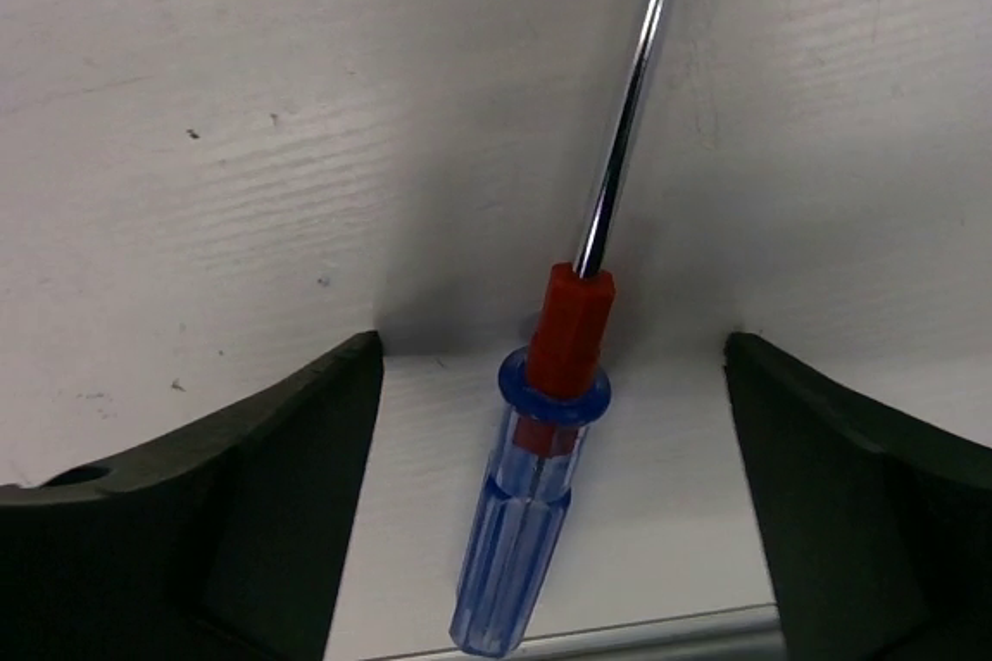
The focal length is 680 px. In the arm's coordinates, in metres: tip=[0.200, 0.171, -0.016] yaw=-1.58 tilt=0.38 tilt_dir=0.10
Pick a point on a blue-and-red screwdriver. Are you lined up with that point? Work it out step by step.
Blue-and-red screwdriver: pixel (554, 385)
Going straight down, the gripper lands at: (551, 358)
Offset right in the image ≈ 0.001 m
Offset up in the image ≈ 0.006 m, after correcting for the viewing angle (in raw pixels, the point is below the landing spot)
Image right, in the arm's axes = (cos(yaw), sin(yaw)) = (cos(-1.58), sin(-1.58)) = (-0.009, -1.000)
Image up, in the arm's axes = (-sin(yaw), cos(yaw)) = (1.000, -0.009)
Move = offset right × image right + offset up × image up = 0.001 × (-0.009, -1.000) + 0.006 × (1.000, -0.009) = (0.006, -0.001) m
Target = tip + move = (0.200, 0.171) + (0.006, -0.001) = (0.206, 0.170) m
Distance to move = √(0.006² + (-0.001)²) = 0.006 m
Lined up (within 0.02 m)? 0.006 < 0.02, so yes
